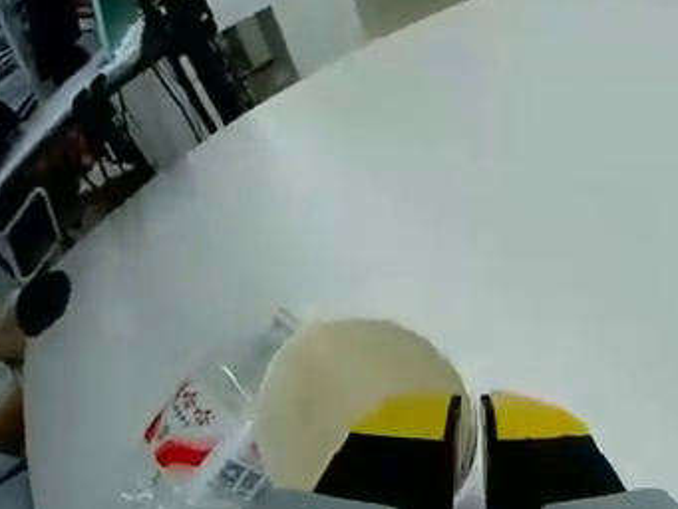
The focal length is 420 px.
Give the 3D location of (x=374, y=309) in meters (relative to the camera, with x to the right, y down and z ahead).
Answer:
(0.020, 0.031, 0.241)

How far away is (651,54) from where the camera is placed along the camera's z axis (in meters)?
0.295

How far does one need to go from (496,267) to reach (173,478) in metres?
0.202

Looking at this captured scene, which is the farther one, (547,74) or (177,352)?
(547,74)

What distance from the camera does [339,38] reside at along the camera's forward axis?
1872 mm

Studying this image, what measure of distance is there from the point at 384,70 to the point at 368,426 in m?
0.425

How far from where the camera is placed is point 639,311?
0.560ft

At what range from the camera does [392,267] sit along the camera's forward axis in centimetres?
25.5

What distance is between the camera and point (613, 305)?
0.589ft

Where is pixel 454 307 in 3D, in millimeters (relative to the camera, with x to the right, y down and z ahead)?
(61, 29, 220)

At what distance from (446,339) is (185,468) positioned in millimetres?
146

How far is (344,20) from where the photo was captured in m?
1.821

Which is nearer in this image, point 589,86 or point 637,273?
point 637,273

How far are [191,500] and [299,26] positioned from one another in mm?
1981

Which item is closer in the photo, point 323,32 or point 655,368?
point 655,368

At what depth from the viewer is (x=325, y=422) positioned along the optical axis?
0.130 metres

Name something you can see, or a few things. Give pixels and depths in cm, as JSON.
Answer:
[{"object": "bottle", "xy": [197, 446], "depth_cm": 16.5}, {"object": "desk", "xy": [565, 124], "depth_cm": 27.8}, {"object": "cup", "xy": [337, 392], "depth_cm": 13.4}]

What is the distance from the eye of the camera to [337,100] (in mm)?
428
